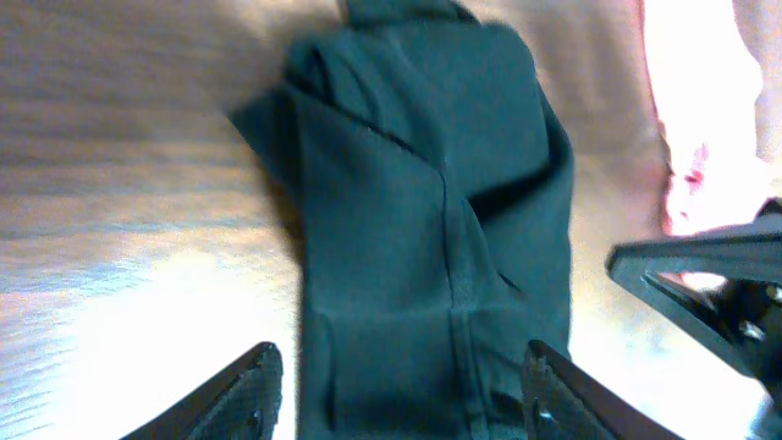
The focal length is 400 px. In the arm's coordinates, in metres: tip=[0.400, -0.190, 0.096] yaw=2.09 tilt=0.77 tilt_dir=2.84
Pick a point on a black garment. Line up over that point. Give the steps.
Black garment: at (406, 133)
Spot straight below the gripper: (258, 299)
Gap right in the picture ≈ 0.048 m
Gap up in the picture ≈ 0.074 m
Picture right, in the arm's axes = (cos(yaw), sin(yaw)) = (cos(2.09), sin(2.09)) = (-0.496, 0.868)
Picture up, in the arm's axes = (-sin(yaw), cos(yaw)) = (-0.868, -0.496)
Move = gap right × picture right + gap up × picture up = 0.048 × (-0.496, 0.868) + 0.074 × (-0.868, -0.496) = (-0.088, 0.005) m
New position = tip + move = (0.400, -0.190) + (-0.088, 0.005) = (0.312, -0.185) m
Length of the move = √((-0.088)² + 0.005²) = 0.088 m
Already lined up (within 0.02 m)? 0.088 ≥ 0.02, so no
